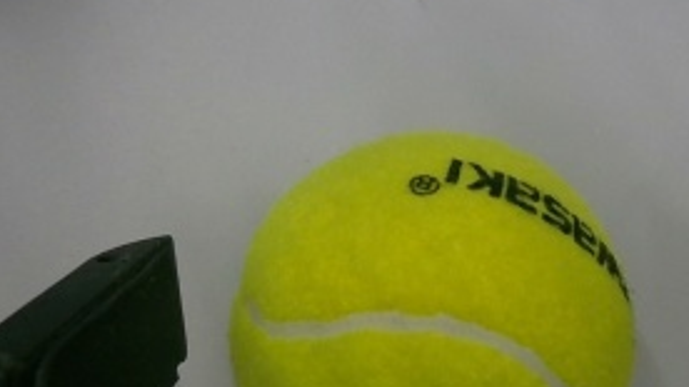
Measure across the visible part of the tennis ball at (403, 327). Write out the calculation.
True size ≈ 5.6 cm
Edge pixels: (230, 327), (630, 327)
Size in the image = 630 − 230 = 400 px
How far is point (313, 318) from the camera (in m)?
0.069
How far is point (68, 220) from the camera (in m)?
0.135
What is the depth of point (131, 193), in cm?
13.7
